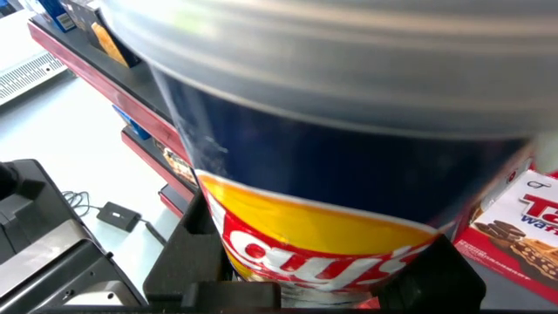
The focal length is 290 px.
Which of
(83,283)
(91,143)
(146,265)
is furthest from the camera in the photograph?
(91,143)

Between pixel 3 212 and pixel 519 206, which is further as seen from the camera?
pixel 3 212

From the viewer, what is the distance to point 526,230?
20.1 centimetres

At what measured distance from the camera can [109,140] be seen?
1762 mm

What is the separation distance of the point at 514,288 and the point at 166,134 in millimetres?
461

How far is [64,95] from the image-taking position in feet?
6.992

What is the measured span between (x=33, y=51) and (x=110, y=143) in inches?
42.55

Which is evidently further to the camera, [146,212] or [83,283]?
[146,212]

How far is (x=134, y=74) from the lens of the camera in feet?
1.768

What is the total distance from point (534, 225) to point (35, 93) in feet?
9.741

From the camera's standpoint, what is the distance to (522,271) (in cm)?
22.9

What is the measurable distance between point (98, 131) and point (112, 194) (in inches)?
21.84

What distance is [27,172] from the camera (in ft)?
1.673

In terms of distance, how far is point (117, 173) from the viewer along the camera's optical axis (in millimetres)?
1605

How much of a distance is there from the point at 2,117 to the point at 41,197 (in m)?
2.364

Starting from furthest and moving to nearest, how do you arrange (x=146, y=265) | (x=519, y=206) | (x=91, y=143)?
(x=91, y=143), (x=146, y=265), (x=519, y=206)

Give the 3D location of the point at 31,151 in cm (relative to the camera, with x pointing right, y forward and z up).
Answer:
(-162.8, 185.1, 3.6)

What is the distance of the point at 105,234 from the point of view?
140.7 cm

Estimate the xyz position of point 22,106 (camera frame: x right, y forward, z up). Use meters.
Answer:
(-1.969, 2.155, 0.384)

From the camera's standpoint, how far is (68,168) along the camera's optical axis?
170.0 centimetres

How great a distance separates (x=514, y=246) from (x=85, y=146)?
2.104 meters

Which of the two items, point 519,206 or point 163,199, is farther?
point 163,199

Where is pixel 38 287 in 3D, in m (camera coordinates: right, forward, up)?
(-0.339, 0.397, -0.185)
